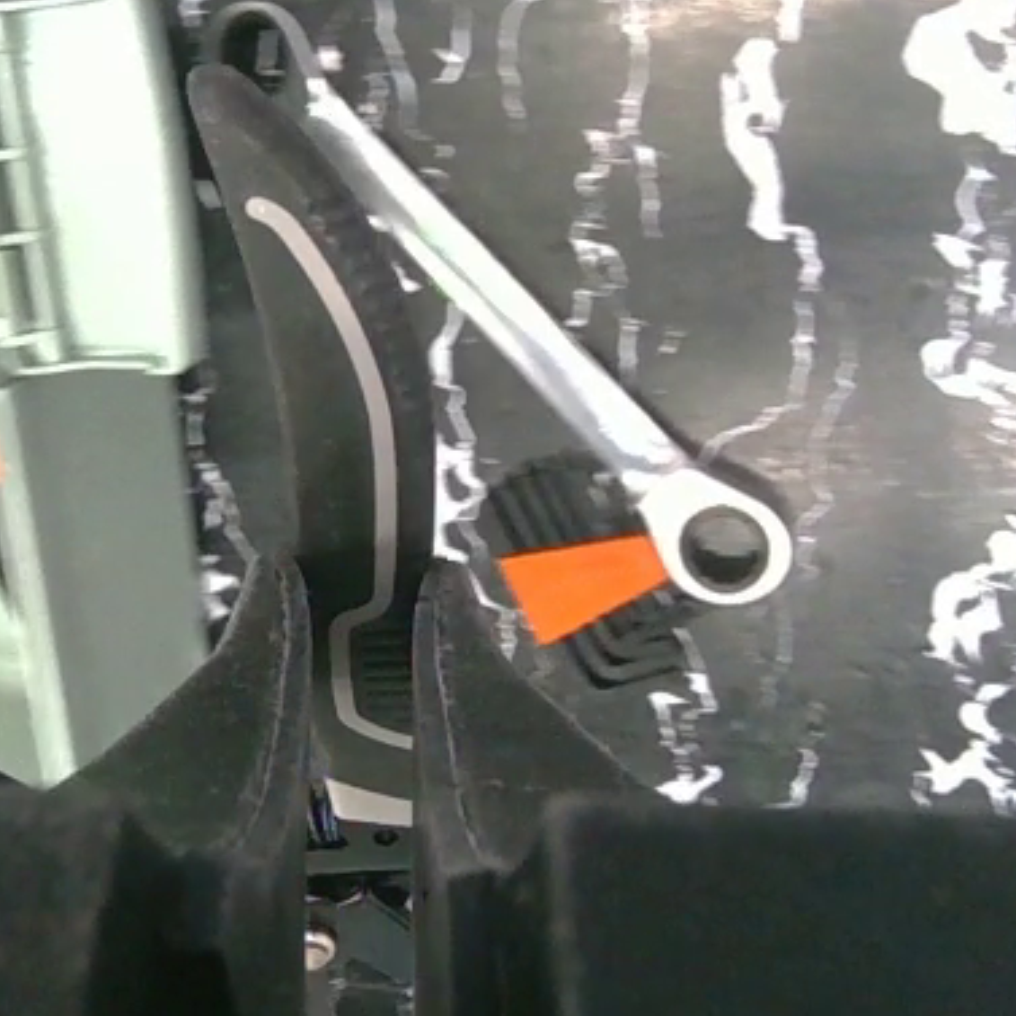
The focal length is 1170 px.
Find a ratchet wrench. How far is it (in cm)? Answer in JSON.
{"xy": [720, 537], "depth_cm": 34.5}
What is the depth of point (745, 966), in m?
0.031
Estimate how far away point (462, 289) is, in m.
0.353
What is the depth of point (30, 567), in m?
0.308
